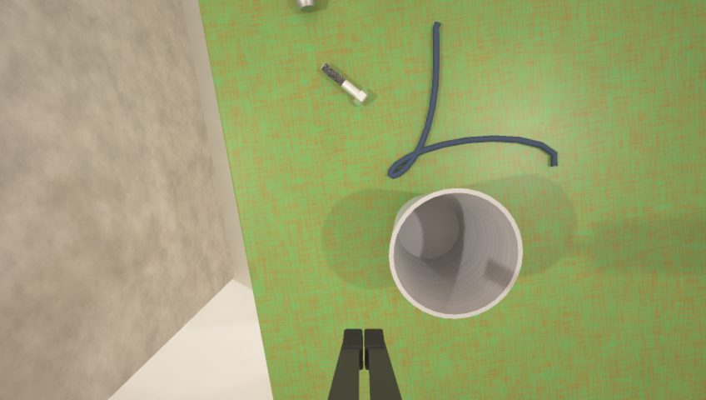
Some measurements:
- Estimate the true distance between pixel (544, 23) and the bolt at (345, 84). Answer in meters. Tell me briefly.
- distance from pixel (544, 23) to the bolt at (345, 84) is roughly 0.181 meters
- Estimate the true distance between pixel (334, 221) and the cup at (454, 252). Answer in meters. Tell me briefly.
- distance from pixel (334, 221) to the cup at (454, 252) is roughly 0.113 meters
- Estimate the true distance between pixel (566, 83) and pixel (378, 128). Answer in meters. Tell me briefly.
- distance from pixel (566, 83) to pixel (378, 128) is roughly 0.171 meters
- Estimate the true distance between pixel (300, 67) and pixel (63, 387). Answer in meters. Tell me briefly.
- distance from pixel (300, 67) to pixel (63, 387) is roughly 0.556 meters
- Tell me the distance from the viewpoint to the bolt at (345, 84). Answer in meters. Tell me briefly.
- The bolt at (345, 84) appears at a camera distance of 0.313 meters.
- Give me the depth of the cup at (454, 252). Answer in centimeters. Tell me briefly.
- The cup at (454, 252) is at a depth of 32.4 centimeters.
